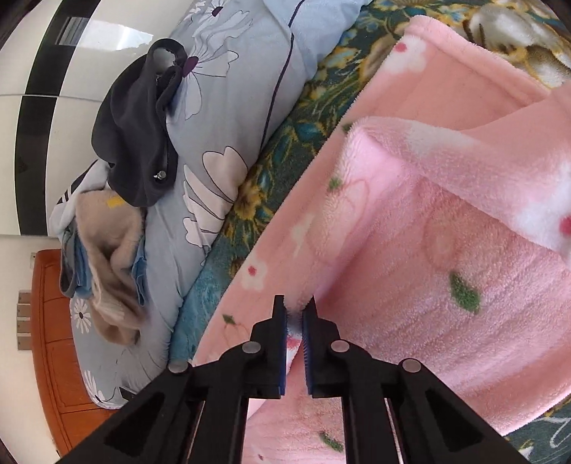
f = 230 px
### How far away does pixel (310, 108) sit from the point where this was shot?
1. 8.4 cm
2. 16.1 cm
2. 16.1 cm

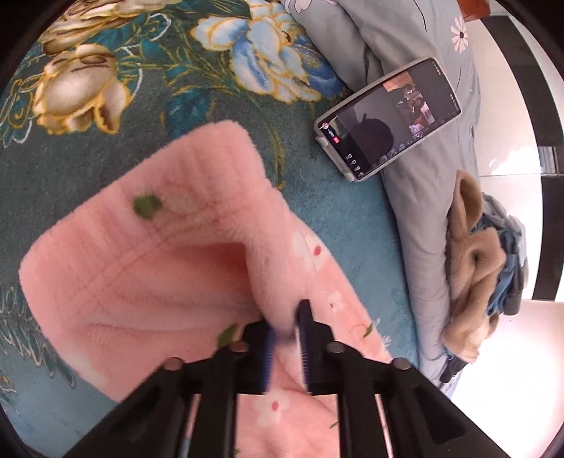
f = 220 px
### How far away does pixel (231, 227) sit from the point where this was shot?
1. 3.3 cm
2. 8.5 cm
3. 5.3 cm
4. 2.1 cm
2. 8.5 cm

